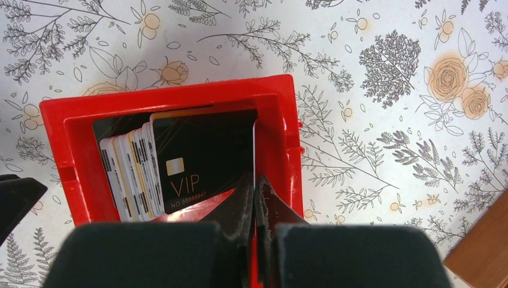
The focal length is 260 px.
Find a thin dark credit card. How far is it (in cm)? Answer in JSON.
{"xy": [203, 141], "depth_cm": 14.8}
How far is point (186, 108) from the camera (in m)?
0.138
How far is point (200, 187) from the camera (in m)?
0.155
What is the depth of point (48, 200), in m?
0.196
